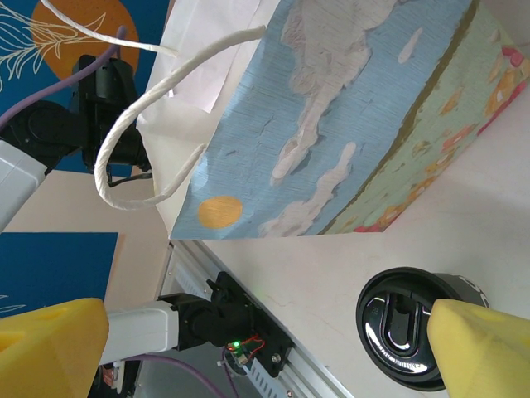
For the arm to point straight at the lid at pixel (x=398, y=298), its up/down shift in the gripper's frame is 4.0 in down.
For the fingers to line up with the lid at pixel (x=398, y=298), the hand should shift 3.9 in to the right.
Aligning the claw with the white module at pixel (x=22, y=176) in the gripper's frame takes 9.7 in to the left and 2.1 in down.
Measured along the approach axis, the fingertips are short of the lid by 4.5 in.
